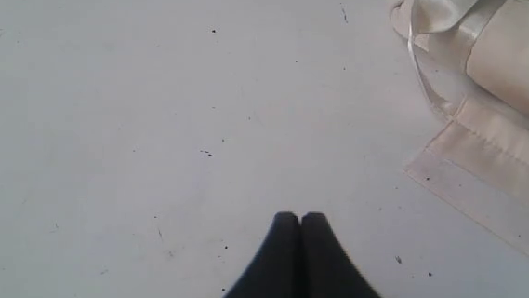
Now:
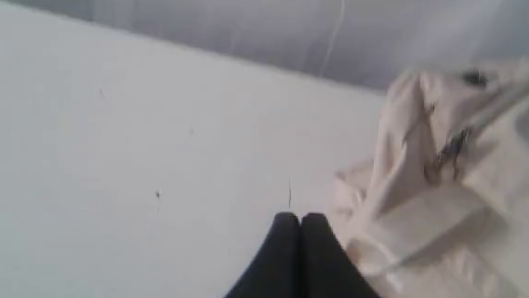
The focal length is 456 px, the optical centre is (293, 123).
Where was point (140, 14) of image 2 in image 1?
out of view
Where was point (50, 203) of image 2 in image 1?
[115, 42]
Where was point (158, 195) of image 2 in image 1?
[214, 22]
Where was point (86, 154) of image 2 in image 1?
[137, 6]
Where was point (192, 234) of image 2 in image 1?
[256, 41]
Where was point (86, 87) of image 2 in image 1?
out of view
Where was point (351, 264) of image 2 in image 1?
on the gripper
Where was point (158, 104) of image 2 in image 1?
out of view
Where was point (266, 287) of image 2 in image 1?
on the gripper
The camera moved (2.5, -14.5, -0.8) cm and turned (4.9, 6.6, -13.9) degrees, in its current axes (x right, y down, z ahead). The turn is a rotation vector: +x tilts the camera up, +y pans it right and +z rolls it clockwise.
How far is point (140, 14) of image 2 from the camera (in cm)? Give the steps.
Match in image 1: out of view, so can't triangulate
Estimated depth: about 68.9 cm
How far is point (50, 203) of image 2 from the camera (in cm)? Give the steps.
Match in image 1: (115, 42)
Lens distortion: small
Corrected for the turn = (115, 42) rotated by (-4.9, -6.6, 13.9) degrees = (77, 30)
Disparity in y = 30 - 203 = -173 px
Pixels from centre = 30 - 123 = -93 px
Depth = (focal length * move down - pixels from centre * move ahead) / disparity = (456 * (-14.5) - (-93) * (-0.8)) / (-173) = (-6612 - 74.4) / (-173) = -6686.4 / (-173) = 38.6 cm
